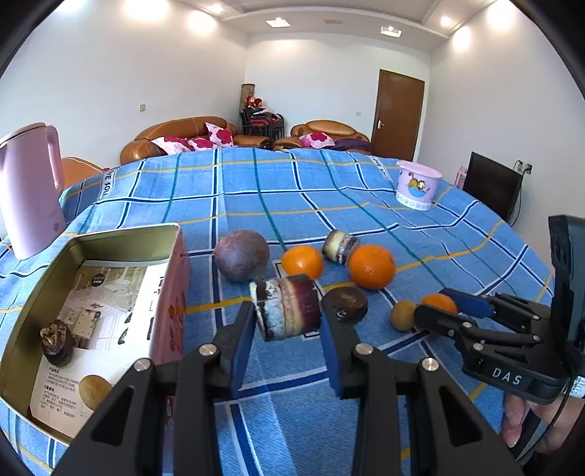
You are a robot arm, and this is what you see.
The dark brown wrinkled fruit at (x=242, y=253) less wide than 1 inch? Yes or no?
Answer: No
